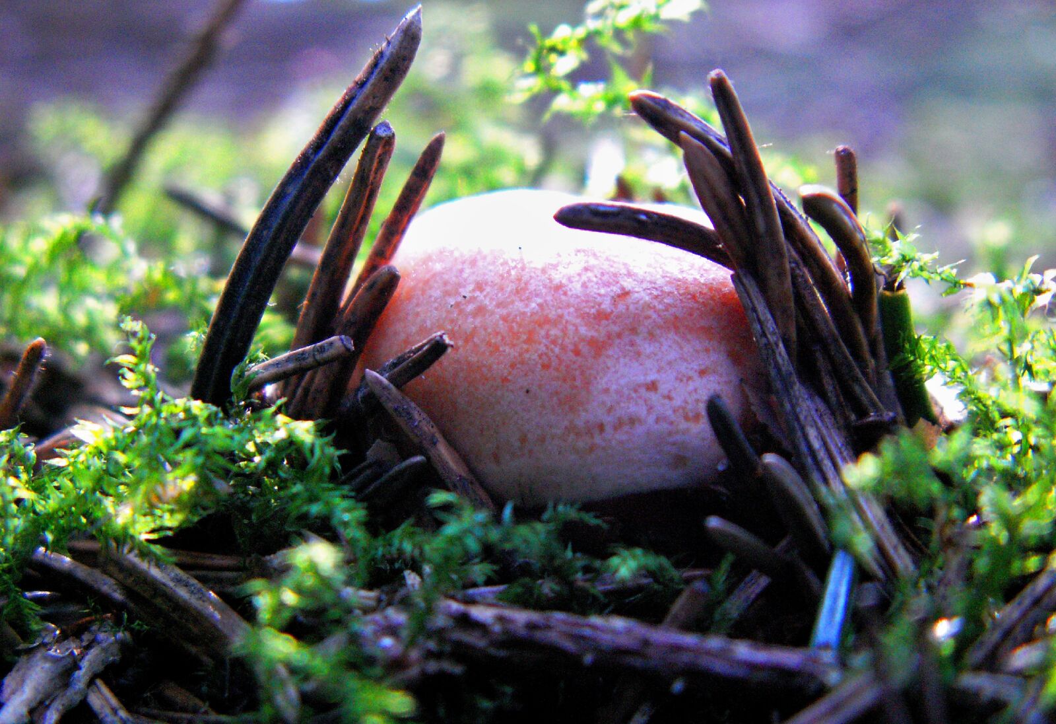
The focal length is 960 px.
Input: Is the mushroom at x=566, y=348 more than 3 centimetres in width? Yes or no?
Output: No.
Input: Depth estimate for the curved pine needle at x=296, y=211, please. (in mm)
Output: Measured from the camera, the curved pine needle at x=296, y=211 is 38 millimetres away.
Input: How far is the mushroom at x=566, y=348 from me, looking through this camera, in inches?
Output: The mushroom at x=566, y=348 sits 1.4 inches from the camera.
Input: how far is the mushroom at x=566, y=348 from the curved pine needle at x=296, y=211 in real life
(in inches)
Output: As the crow flies, the curved pine needle at x=296, y=211 to the mushroom at x=566, y=348 is 0.5 inches.
